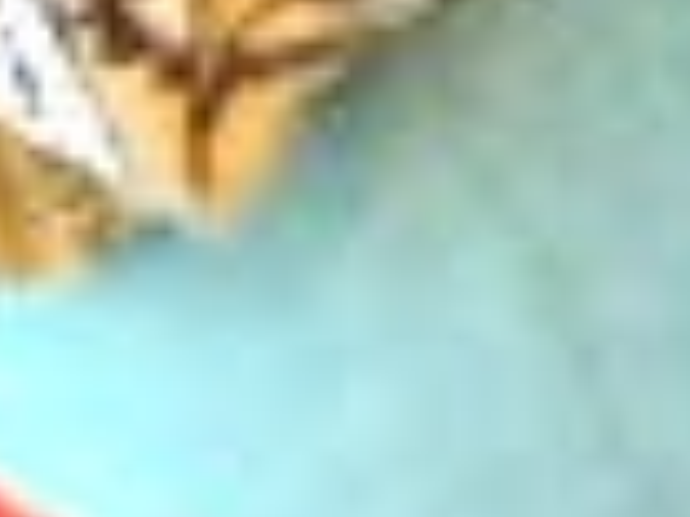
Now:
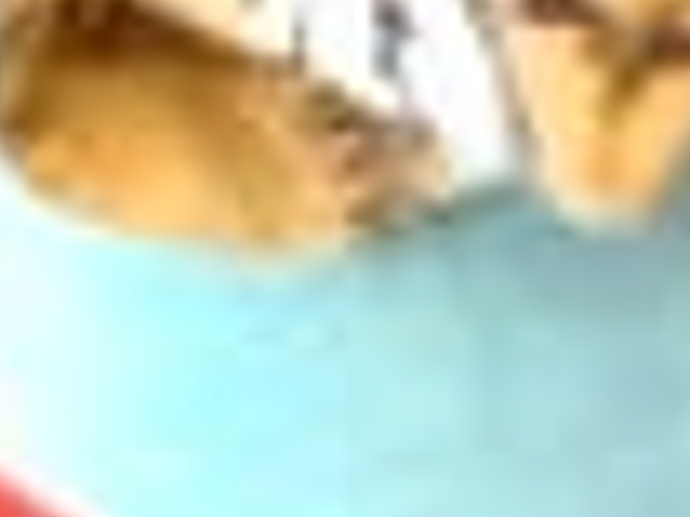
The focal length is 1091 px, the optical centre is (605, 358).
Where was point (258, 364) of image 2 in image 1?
[46, 380]
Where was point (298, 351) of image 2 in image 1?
[72, 364]
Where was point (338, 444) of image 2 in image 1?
[108, 443]
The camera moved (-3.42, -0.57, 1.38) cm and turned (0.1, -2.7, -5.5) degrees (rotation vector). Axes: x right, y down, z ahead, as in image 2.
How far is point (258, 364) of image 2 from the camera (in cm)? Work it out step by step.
In image 1: (46, 380)
Lens distortion: too large to triangulate
Estimated depth ≈ 16.1 cm
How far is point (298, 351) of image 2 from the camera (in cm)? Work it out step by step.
In image 1: (72, 364)
Lens distortion: too large to triangulate
Estimated depth ≈ 15.4 cm
